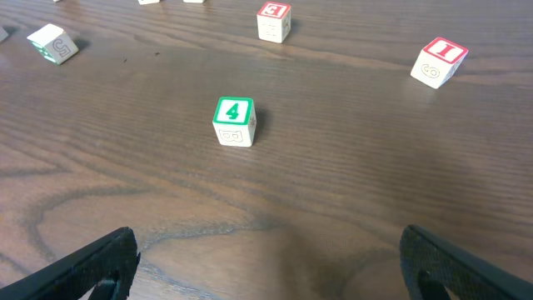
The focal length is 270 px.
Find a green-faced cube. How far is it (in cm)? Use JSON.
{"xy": [234, 119], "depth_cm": 21.8}
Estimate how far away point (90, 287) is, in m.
0.073
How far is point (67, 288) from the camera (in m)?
0.065
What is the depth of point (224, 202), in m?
0.211
